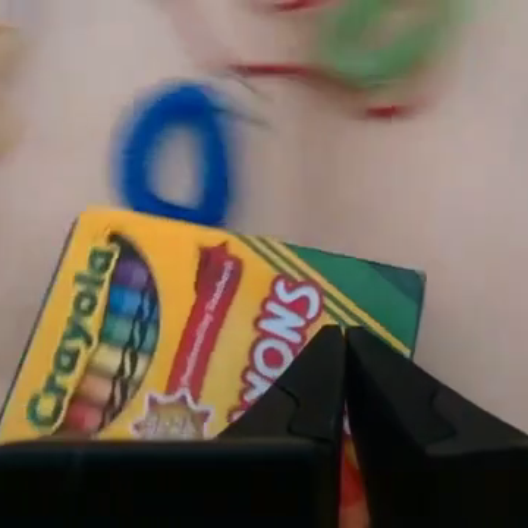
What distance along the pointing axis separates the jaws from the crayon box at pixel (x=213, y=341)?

6 millimeters

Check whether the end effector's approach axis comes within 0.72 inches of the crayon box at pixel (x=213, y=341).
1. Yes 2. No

2

